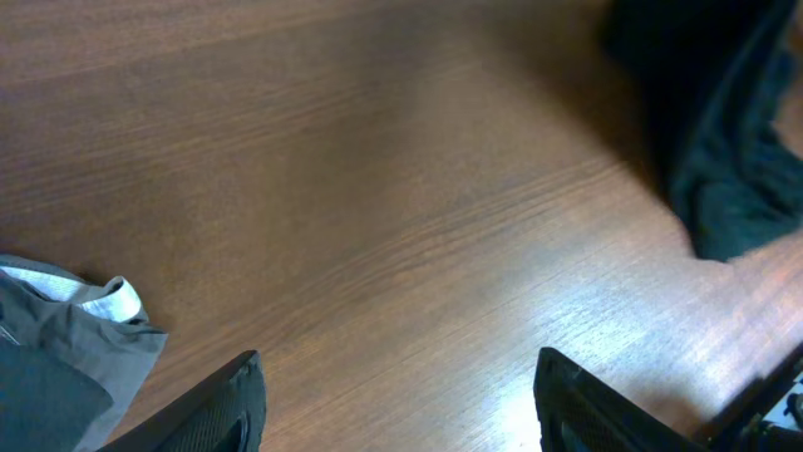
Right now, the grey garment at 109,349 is 10.7 inches from the gripper tips.
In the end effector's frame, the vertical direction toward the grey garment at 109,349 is down.
